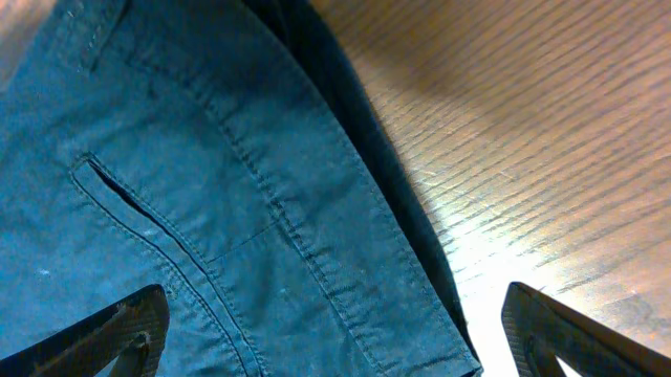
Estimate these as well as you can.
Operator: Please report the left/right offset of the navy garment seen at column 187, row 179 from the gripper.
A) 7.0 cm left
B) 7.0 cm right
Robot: A
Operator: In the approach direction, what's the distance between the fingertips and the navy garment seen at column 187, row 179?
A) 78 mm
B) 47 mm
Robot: A
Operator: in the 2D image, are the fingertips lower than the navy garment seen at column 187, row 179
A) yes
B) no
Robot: A
